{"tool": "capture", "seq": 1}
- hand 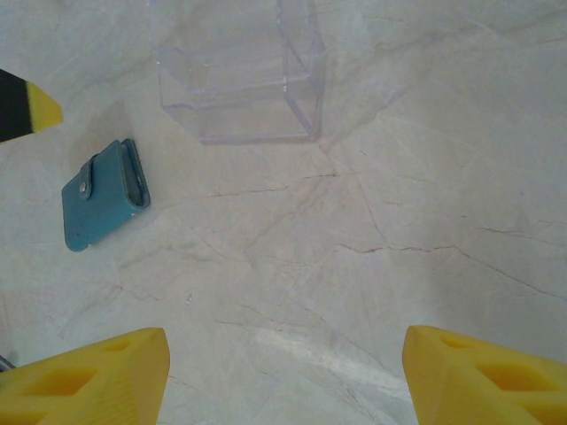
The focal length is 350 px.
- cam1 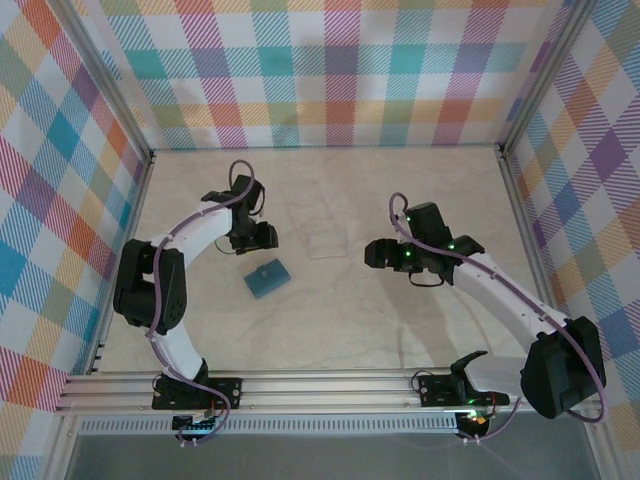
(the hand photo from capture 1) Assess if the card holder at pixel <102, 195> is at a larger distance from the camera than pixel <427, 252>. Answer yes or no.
Yes.
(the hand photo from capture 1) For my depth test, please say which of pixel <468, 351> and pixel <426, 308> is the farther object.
I think pixel <426, 308>.
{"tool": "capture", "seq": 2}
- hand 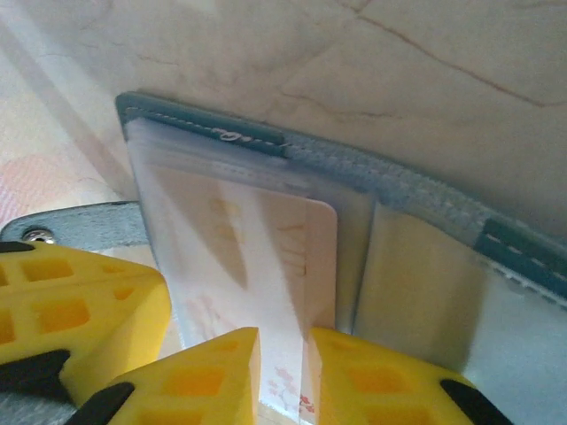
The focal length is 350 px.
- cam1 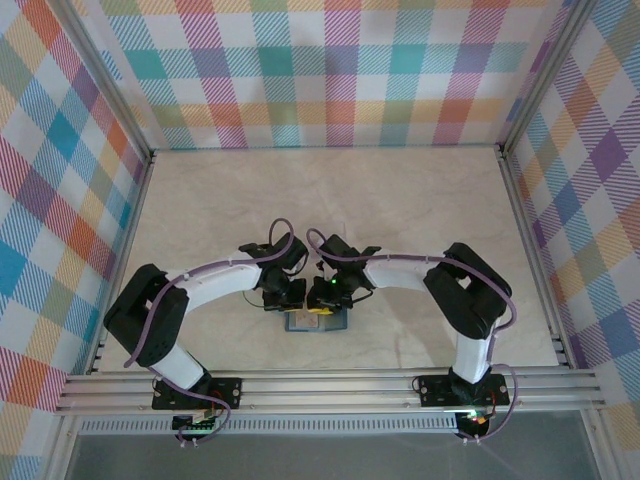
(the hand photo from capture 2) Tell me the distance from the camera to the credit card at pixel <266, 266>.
It's about 8.7 cm away.
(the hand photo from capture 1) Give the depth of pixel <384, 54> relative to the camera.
Estimated at 21.3 cm.
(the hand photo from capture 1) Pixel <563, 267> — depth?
Maybe 16.7 cm.
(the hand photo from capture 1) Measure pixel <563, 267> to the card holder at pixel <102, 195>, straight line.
33.5 cm
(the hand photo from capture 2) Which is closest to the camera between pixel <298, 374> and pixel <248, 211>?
Pixel <248, 211> is nearer the lens.
